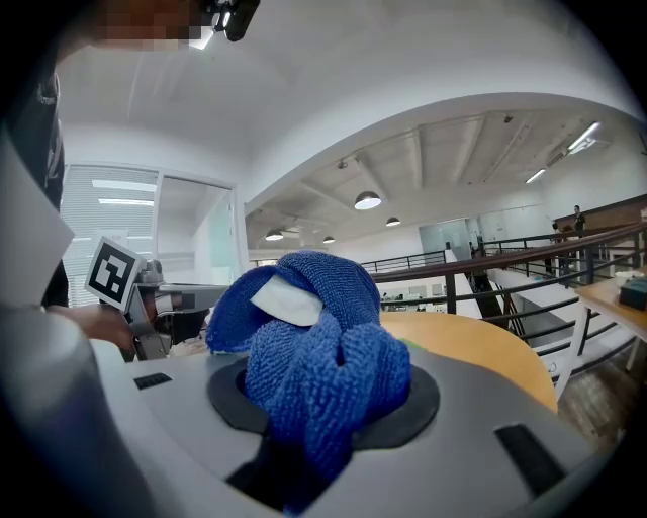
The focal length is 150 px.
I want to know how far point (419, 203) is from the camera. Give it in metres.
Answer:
5.474 metres
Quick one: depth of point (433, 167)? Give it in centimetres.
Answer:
385.9 centimetres
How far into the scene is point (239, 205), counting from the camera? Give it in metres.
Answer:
1.826 metres
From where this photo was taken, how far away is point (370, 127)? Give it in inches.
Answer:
38.7 inches
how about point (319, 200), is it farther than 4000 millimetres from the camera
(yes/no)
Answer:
yes
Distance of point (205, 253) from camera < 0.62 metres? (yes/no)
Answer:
no
